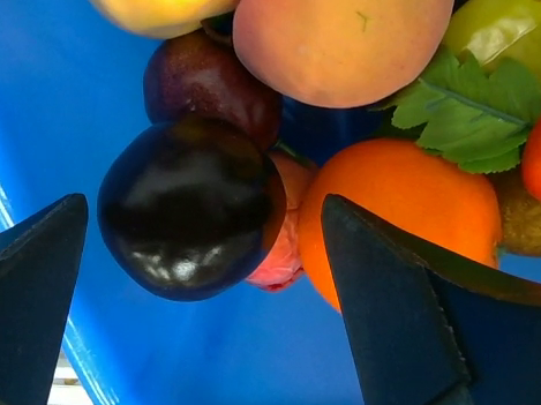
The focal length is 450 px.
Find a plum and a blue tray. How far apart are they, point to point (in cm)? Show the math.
Plum: at (194, 74), depth ≈ 17.7 cm
Blue tray: at (30, 80), depth ≈ 16.2 cm
Difference across the image ≈ 5.9 cm
Depth difference = 17.7 - 16.2 = 1.5 cm
Total distance = √(difference across the image² + depth difference²) = √(5.9² + 1.5²) = 6.1 cm
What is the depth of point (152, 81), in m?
0.187
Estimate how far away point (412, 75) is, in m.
0.156
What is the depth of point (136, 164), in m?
0.148
